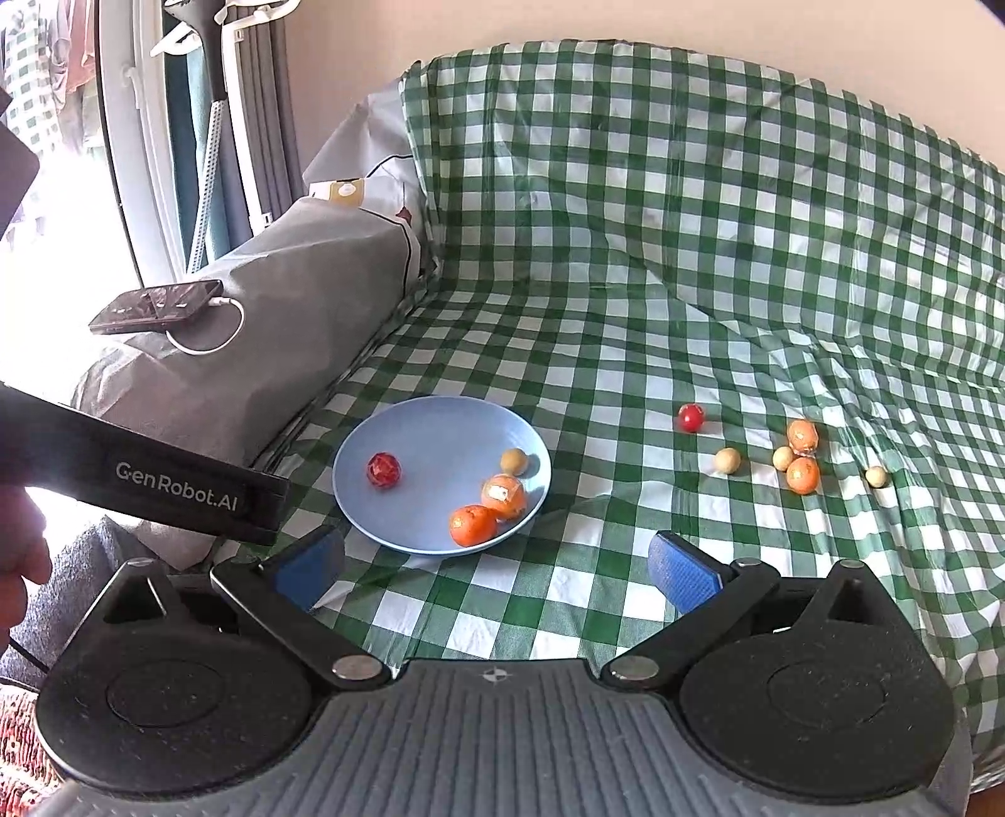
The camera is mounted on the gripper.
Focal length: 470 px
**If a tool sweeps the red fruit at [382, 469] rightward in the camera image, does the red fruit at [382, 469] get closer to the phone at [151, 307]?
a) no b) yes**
a) no

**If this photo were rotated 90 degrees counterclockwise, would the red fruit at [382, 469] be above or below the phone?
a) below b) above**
b) above

